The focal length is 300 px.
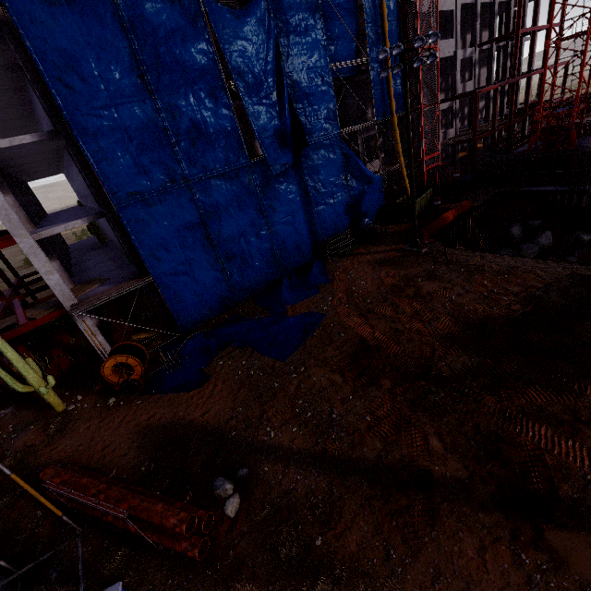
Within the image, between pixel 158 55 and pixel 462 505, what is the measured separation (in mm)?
20851

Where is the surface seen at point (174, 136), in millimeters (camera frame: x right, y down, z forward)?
(-6257, -8208, 15227)

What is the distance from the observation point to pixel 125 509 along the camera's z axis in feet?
27.9

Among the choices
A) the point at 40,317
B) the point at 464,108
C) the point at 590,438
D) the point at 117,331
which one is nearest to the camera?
the point at 590,438

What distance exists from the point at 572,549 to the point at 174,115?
817 inches

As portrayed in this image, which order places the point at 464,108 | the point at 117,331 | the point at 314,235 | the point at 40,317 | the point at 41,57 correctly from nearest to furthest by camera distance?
the point at 41,57
the point at 40,317
the point at 117,331
the point at 314,235
the point at 464,108

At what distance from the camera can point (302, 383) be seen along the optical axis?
482 inches

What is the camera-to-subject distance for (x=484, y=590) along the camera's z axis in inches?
238

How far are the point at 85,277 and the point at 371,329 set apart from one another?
19980mm

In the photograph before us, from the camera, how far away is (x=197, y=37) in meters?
14.8

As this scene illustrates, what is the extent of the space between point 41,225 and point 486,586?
26119 millimetres

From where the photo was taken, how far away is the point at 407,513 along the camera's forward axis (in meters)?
7.50

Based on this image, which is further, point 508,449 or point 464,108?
point 464,108

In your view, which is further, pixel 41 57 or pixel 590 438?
pixel 41 57

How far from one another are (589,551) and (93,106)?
21.5 m

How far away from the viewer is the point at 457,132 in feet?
110

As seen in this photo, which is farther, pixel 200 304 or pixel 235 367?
pixel 200 304

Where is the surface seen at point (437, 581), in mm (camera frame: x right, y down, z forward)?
(3039, 6128, 6336)

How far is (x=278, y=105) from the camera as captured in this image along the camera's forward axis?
17.9m

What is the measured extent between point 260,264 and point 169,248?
6.02m

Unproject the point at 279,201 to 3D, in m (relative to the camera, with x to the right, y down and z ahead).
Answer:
(-1.09, -6.31, 19.91)

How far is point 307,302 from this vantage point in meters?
17.8

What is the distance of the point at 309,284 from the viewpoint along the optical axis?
19.2m
